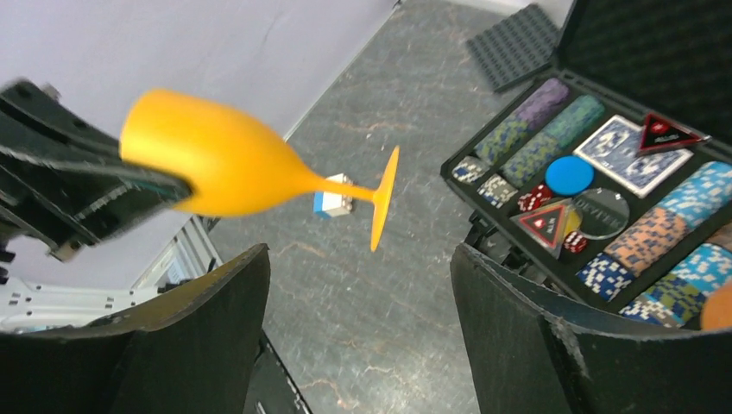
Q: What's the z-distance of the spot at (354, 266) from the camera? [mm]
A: It's roughly 607 mm from the lens.
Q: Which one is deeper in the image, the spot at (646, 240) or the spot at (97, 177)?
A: The more distant is the spot at (646, 240).
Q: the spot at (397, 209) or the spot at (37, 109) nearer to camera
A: Closer: the spot at (37, 109)
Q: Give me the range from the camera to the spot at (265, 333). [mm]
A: I'd say 638 mm.
